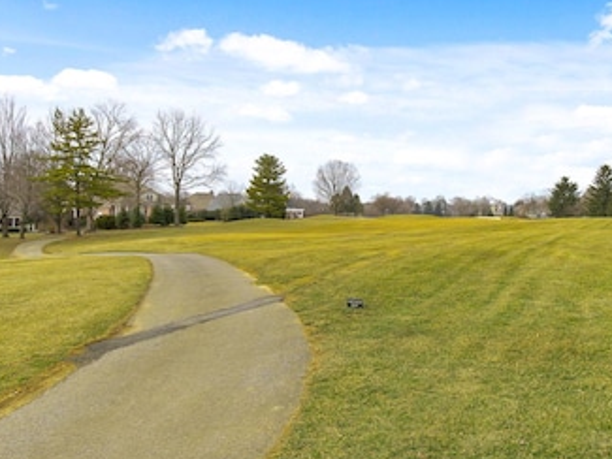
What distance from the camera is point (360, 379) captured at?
5699 millimetres

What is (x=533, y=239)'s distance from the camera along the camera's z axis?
1896 centimetres

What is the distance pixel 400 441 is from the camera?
4114 millimetres

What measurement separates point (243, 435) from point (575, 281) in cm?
822

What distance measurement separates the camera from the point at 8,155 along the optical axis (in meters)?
44.9

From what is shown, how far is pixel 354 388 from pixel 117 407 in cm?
224

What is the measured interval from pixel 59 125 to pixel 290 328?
3999 centimetres

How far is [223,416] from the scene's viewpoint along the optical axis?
5039 mm

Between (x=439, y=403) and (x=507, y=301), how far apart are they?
180 inches

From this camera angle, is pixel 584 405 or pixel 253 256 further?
pixel 253 256

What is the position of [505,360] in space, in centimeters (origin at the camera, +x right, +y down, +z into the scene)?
(224, 145, 589)

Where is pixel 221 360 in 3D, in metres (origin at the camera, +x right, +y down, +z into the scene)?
(-0.97, 1.56, 6.85)

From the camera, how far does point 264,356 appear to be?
22.7ft

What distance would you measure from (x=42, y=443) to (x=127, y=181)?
147ft

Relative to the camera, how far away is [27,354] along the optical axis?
296 inches

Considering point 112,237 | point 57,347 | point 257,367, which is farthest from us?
point 112,237

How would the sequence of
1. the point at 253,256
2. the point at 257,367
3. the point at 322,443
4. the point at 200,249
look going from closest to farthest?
the point at 322,443
the point at 257,367
the point at 253,256
the point at 200,249

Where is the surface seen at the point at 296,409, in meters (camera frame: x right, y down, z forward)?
(-0.05, 1.61, 5.06)

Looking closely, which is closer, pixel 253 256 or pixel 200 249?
pixel 253 256

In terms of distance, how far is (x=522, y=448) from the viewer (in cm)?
380

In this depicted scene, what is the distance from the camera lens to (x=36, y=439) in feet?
16.0

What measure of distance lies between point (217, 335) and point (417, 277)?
5011mm

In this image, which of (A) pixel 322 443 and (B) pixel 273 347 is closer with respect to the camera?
(A) pixel 322 443
